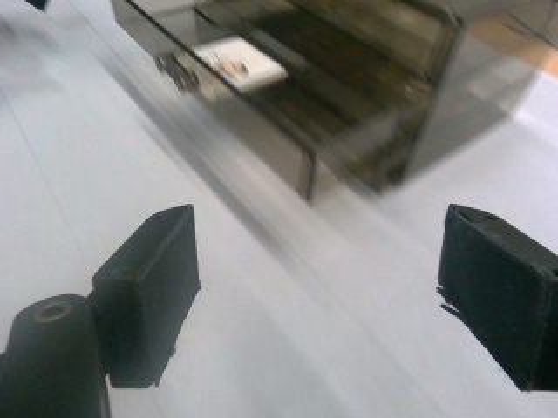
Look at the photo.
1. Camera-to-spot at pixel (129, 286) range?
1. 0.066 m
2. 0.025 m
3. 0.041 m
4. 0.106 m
1
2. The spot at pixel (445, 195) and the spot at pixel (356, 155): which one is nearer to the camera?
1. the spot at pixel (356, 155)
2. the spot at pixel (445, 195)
1
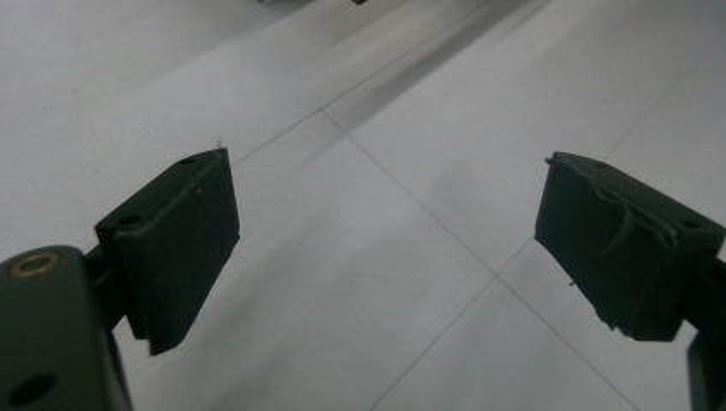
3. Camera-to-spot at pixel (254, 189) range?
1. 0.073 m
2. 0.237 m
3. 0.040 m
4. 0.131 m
4
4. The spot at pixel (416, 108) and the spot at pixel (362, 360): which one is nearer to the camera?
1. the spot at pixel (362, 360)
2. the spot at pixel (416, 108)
1
